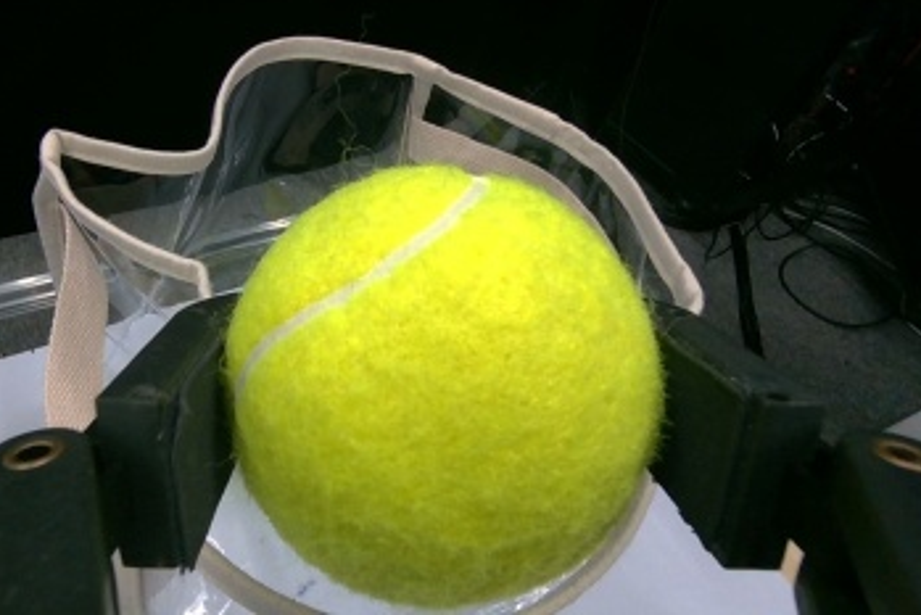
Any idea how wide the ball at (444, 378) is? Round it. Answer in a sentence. The breadth of the ball at (444, 378) is about 6 centimeters.
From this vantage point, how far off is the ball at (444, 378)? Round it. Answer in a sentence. The ball at (444, 378) has a depth from the camera of 7 centimeters.
